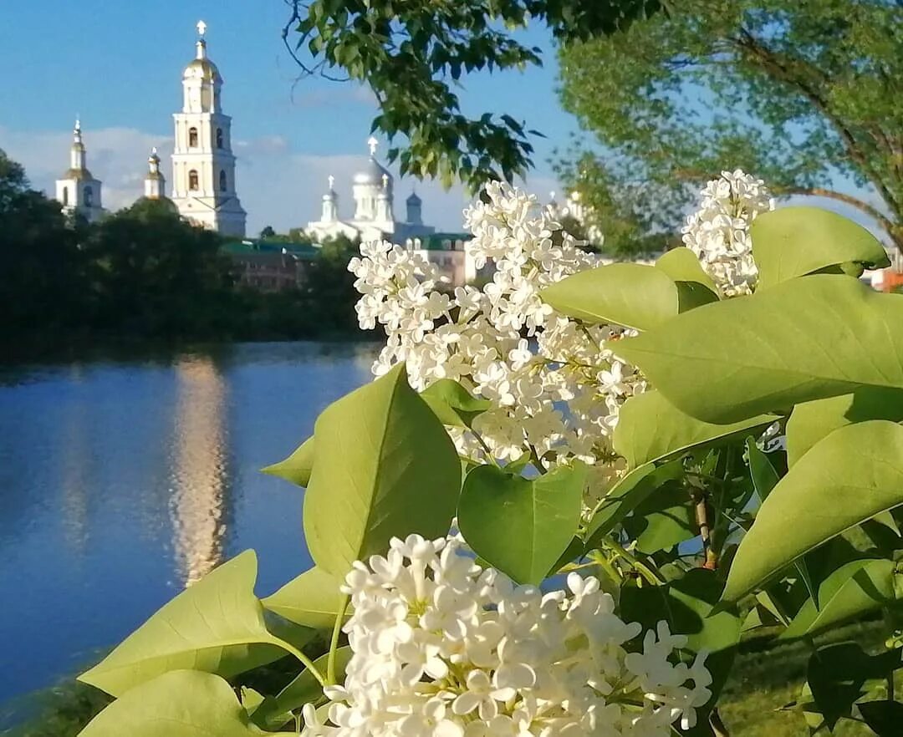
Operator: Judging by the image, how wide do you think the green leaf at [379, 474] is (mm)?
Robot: 57 millimetres
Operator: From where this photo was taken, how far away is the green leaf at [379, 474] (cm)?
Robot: 57.7 centimetres
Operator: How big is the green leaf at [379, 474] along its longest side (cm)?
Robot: 8.5 centimetres
